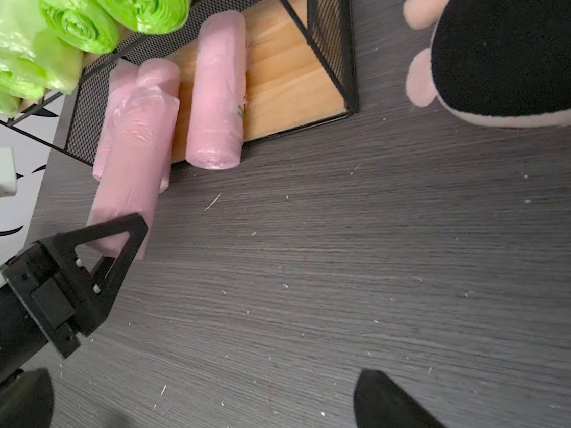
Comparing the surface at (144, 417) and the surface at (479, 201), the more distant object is the surface at (144, 417).
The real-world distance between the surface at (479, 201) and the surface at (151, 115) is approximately 270 millimetres.
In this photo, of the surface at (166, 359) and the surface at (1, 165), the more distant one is the surface at (166, 359).
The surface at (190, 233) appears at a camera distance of 349 millimetres.
